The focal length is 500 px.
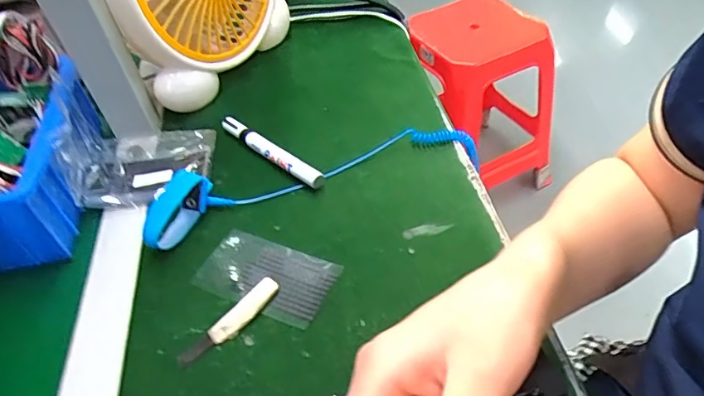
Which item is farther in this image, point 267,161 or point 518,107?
point 518,107

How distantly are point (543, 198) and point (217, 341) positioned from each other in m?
1.276

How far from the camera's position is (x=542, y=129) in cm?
128.6

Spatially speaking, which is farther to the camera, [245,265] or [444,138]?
[444,138]

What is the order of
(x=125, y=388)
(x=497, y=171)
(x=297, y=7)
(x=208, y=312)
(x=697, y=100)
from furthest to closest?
(x=497, y=171) > (x=297, y=7) > (x=208, y=312) > (x=125, y=388) > (x=697, y=100)

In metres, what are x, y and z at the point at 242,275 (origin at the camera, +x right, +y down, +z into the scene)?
(-0.086, 0.061, 0.397)

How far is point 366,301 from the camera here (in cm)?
37.1

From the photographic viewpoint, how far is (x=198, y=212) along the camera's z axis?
445 millimetres

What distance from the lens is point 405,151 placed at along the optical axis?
0.478m

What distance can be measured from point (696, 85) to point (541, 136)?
1052mm

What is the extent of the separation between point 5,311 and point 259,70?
345 millimetres

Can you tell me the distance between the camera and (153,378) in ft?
1.145

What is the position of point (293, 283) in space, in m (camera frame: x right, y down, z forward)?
(-0.045, 0.066, 0.388)

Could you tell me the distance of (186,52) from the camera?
20.42 inches

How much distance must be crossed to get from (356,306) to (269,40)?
1.273 feet

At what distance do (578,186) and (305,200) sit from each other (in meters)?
0.227

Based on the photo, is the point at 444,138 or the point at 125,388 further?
the point at 444,138

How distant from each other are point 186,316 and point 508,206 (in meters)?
1.156

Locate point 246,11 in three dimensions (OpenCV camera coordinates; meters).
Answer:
(-0.120, -0.214, 0.577)

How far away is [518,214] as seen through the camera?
139.3cm

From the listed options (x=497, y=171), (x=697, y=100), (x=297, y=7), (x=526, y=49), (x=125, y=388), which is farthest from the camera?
(x=497, y=171)

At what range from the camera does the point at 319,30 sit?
0.659 metres

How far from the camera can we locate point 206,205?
1.475ft
